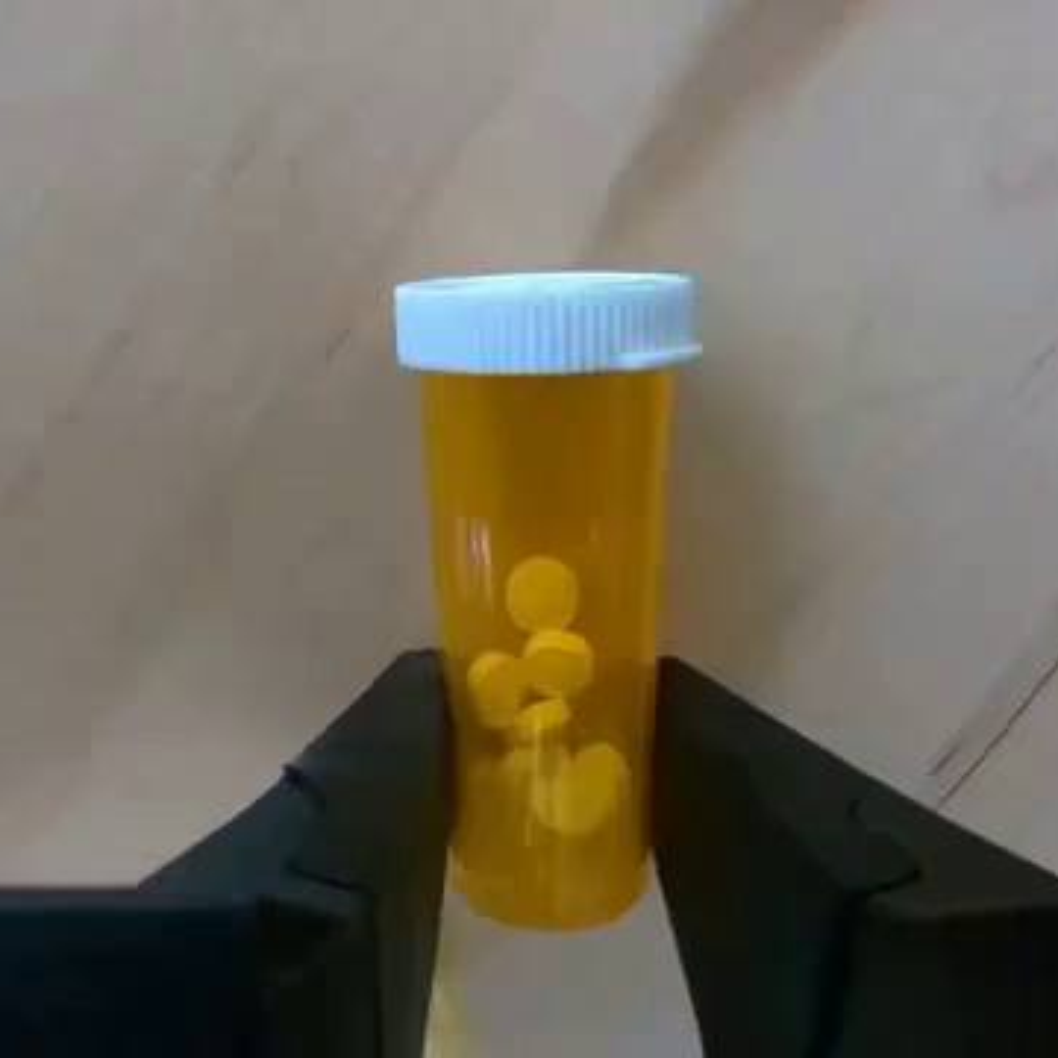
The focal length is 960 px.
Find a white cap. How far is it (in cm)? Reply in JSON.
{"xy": [530, 321], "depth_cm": 7.4}
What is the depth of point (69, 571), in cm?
10.1
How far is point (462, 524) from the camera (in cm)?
8.5
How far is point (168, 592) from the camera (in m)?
0.10
